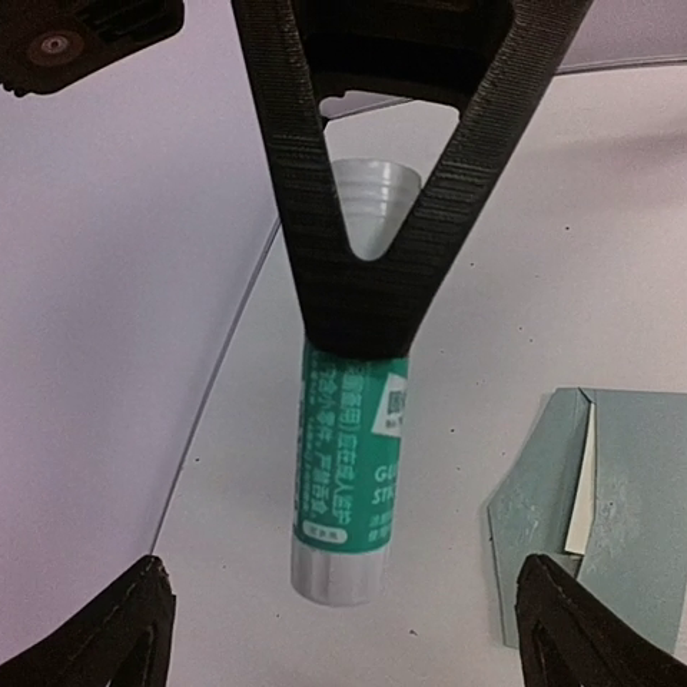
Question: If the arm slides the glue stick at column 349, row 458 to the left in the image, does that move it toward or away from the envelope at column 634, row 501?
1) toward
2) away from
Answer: 2

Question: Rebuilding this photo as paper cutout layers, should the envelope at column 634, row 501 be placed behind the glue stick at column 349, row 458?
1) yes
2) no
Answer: 1

